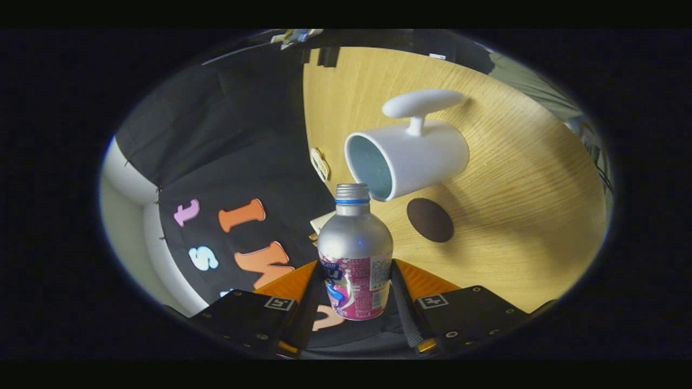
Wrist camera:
Please compare the point at (228,268) and the point at (462,222) and say which is nearer to the camera. the point at (462,222)
Where in the image do you see the bottle, and how far from the camera (in centimetres)? If it isn't there, say "absent". (355,254), 11.3 cm
